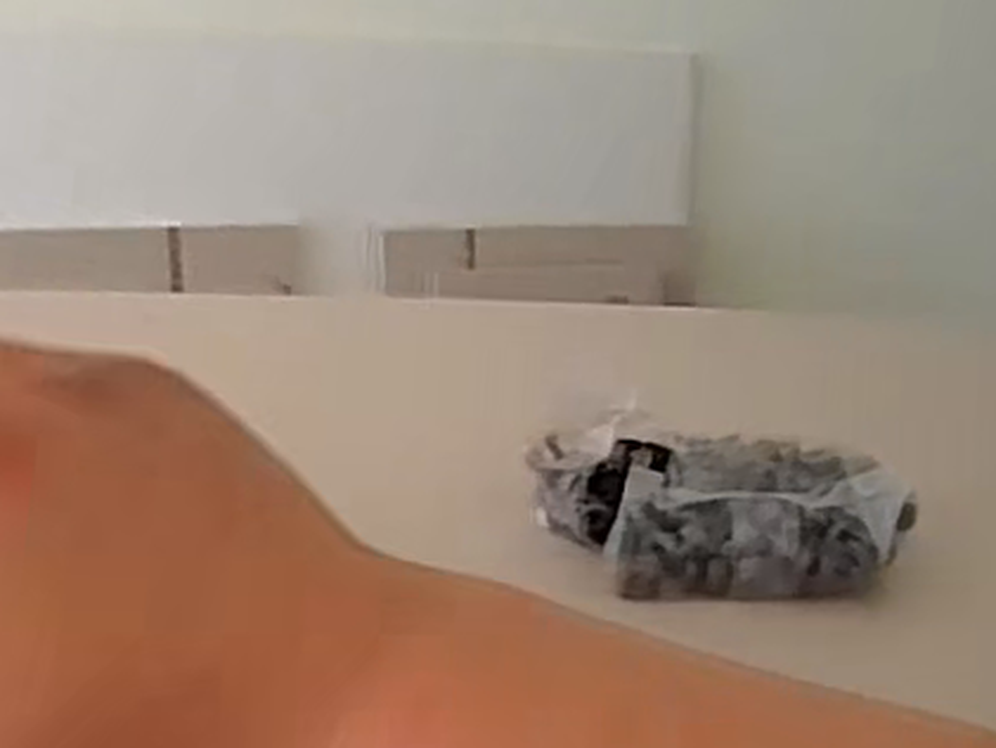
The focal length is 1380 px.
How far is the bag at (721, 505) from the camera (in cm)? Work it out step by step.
Opposite edges: (524, 460), (905, 536)
True span ≈ 11.4 cm
Span in the image = √((905 - 524)² + (536 - 460)²) = 389 px
Distance = focal length × true span / span in the image = 1380 × 11.4 / 389 = 40.4 cm
